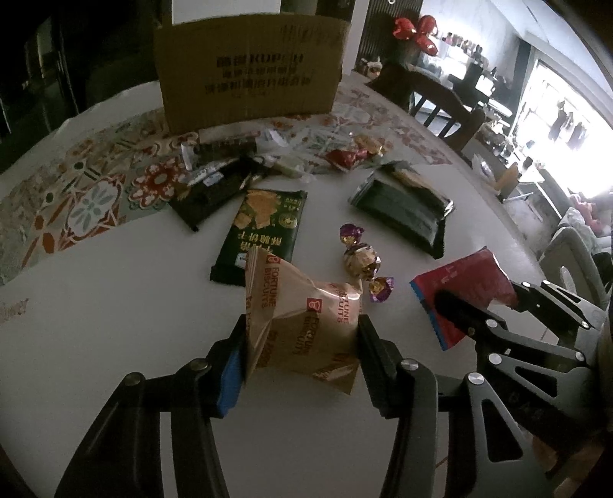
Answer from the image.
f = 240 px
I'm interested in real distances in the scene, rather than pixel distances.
Judging from the image, how far is pixel [399, 79] from pixel [259, 320]?

about 745 mm

Out of pixel [399, 79] and pixel [294, 213], which one is the farther away?

pixel [399, 79]

Determine whether pixel [259, 320] is positioned at a distance of less than 50 mm from the camera. Reply YES or NO.

NO

Of pixel [292, 72] and pixel [338, 113], which lies nearer to the camera?

pixel [292, 72]

